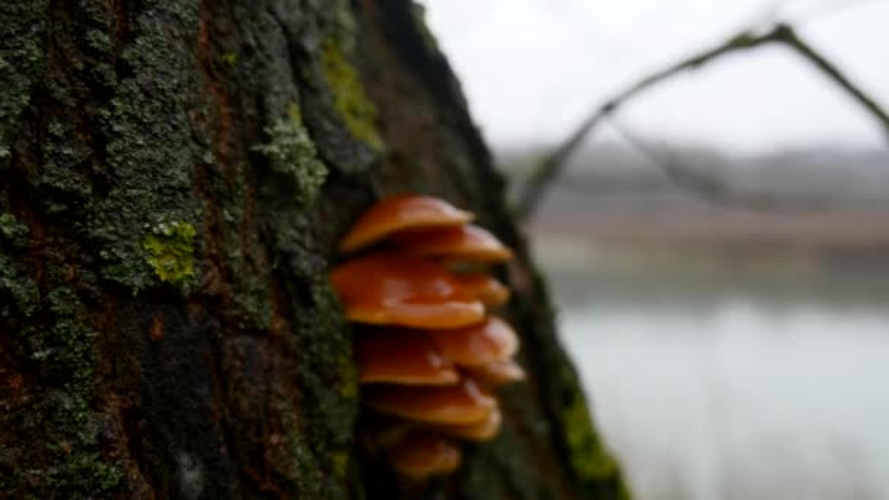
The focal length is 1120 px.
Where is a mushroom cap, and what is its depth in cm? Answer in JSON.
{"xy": [404, 293], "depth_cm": 29.8}
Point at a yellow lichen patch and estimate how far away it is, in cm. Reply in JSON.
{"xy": [350, 95], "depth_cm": 31.3}
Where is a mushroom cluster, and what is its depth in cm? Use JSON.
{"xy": [427, 331], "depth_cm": 31.3}
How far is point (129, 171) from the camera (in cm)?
24.3
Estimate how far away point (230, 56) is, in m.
0.267
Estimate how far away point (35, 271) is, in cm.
23.2
